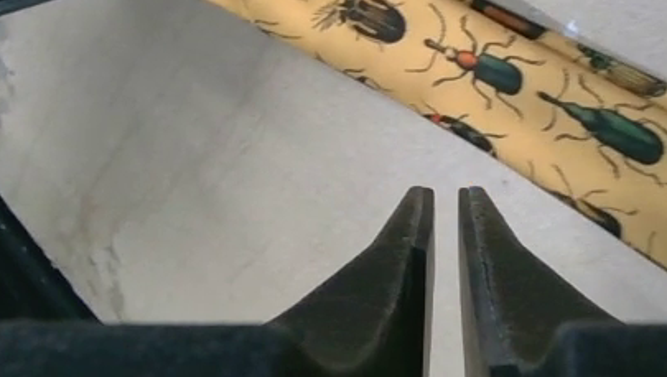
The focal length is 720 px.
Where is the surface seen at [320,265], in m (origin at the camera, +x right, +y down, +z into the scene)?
(-0.003, 0.026, 0.254)

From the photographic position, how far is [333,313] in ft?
0.276

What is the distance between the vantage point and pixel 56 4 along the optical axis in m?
0.331

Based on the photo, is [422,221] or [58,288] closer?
[422,221]

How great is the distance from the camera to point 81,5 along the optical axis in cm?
31.9

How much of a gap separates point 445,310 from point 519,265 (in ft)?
0.418

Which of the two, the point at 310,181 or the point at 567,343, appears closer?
the point at 567,343

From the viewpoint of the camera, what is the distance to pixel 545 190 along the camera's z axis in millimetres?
184

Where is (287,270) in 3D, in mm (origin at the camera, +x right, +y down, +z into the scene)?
(-15, 29, 265)

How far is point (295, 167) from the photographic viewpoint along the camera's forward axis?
0.253m

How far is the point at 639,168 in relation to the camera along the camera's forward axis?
163mm

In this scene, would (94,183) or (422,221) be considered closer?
(422,221)

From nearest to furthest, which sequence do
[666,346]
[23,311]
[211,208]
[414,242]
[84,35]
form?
[666,346], [414,242], [211,208], [84,35], [23,311]

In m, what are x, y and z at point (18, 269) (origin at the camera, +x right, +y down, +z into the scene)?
(-0.150, 0.038, 0.382)

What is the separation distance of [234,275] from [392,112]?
10.2cm

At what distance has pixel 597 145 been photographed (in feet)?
0.552

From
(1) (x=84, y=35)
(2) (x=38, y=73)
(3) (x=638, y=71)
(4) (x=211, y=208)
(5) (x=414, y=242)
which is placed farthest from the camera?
(2) (x=38, y=73)

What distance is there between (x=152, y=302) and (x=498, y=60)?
203mm

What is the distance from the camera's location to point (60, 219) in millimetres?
362

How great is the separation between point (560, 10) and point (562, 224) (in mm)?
58

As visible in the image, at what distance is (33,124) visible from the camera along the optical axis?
1.185 feet

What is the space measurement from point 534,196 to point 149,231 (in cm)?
17.9

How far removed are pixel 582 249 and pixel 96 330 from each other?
6.69 inches
